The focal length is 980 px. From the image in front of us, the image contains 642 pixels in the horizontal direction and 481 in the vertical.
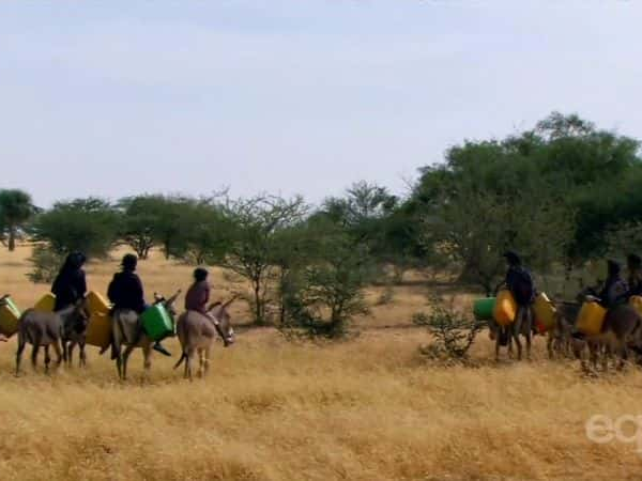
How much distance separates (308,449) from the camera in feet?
30.7

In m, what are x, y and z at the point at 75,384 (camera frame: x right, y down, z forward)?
(-3.50, 2.05, 13.95)

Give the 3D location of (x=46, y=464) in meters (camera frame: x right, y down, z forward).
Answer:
(-2.56, 2.09, 9.15)

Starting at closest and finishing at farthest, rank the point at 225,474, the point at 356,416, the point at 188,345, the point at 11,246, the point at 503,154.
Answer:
the point at 225,474 → the point at 356,416 → the point at 188,345 → the point at 503,154 → the point at 11,246

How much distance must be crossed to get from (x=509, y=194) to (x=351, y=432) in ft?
82.8

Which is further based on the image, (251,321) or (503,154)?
(503,154)

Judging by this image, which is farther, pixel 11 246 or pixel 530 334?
pixel 11 246

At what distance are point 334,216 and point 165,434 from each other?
3232 cm

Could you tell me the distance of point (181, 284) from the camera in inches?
1469

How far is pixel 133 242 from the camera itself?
56.4 metres

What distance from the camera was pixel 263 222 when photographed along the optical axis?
90.1 feet

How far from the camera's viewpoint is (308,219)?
28.1 metres

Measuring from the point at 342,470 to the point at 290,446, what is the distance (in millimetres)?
895

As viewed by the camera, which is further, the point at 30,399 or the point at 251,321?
the point at 251,321

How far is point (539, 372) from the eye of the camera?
14.1 m

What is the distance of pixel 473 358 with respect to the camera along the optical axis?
1790 cm

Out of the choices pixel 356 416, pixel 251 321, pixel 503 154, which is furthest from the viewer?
pixel 503 154

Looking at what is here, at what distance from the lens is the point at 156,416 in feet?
35.3

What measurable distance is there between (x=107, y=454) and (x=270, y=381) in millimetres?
4187

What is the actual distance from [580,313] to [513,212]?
1209 centimetres

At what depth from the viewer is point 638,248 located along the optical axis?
27.0m

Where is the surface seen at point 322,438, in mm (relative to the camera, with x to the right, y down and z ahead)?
(15, 1954, 9673)

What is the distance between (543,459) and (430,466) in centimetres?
108
